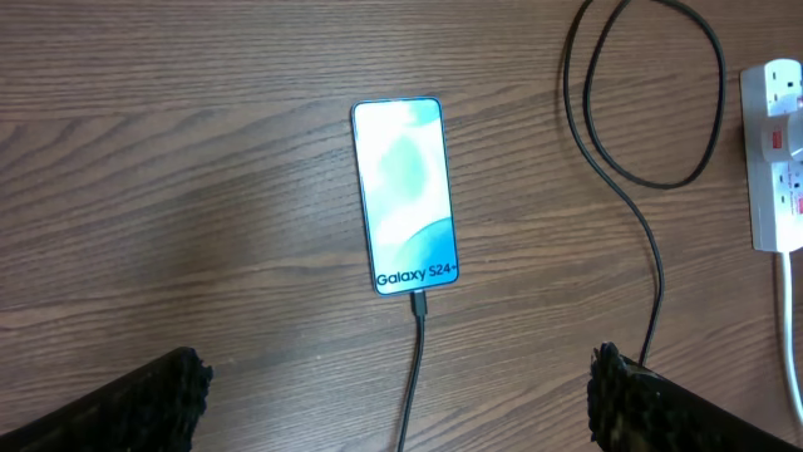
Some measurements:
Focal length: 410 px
| remaining stroke from the fingertips to the phone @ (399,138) | 259mm |
